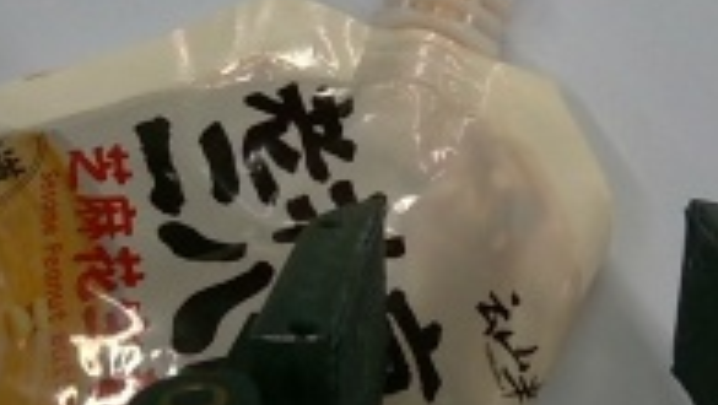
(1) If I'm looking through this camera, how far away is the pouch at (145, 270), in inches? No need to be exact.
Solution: 5 in.
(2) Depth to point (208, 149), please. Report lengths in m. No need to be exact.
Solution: I'd estimate 0.13 m.
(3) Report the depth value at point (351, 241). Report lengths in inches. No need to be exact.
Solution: 3 in or so.
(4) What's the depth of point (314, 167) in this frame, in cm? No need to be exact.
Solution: Looks like 13 cm.
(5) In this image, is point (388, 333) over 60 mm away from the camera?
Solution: Yes.
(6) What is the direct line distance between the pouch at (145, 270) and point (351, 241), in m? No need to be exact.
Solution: Straight line: 0.04 m.
